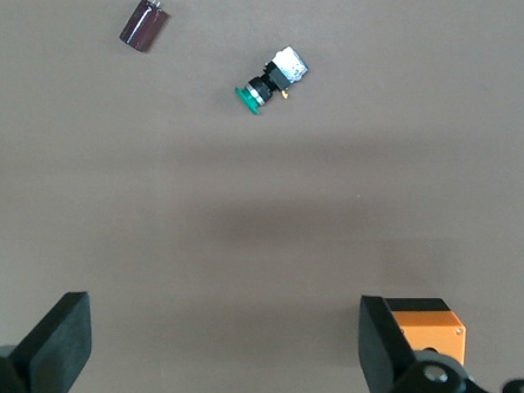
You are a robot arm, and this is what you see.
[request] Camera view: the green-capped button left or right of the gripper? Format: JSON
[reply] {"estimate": "right"}
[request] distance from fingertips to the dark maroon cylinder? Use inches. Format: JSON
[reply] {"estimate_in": 15.3}
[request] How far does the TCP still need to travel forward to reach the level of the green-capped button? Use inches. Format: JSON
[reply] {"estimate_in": 13.6}
